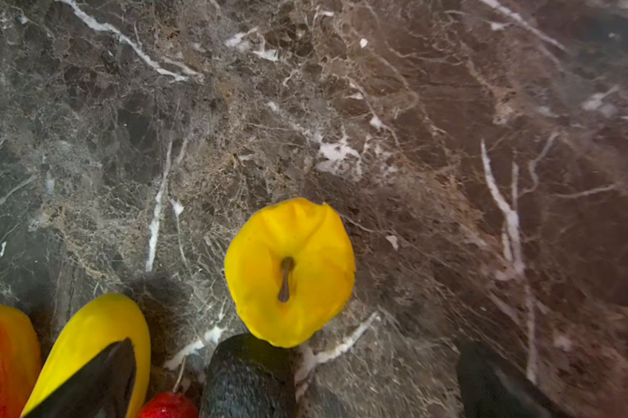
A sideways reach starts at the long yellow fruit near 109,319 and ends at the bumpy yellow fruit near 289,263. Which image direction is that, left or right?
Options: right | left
right
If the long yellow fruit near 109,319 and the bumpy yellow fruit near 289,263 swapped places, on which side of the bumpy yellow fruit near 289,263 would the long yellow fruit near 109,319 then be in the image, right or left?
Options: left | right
right
